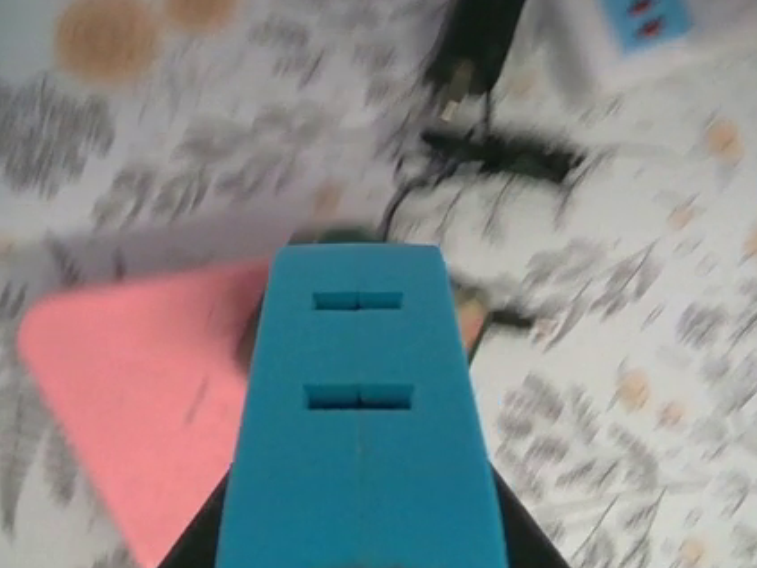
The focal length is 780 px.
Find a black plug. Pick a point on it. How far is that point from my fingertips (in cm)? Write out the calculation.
Where the fingertips would meet: at (358, 482), depth ≈ 9.5 cm
Black plug: at (464, 70), depth ≈ 29.8 cm
Forward = object depth − fingertip depth = 29.8 − 9.5 = 20.3 cm
Right of the fingertips ≈ 4.5 cm
Down from the fingertips ≈ -8.5 cm
Distance = √(forward² + right² + down²) = √(20.3² + 4.5² + (-8.5)²) = 22.5 cm
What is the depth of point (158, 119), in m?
0.31
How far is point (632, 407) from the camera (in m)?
0.32
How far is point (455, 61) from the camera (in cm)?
29.6
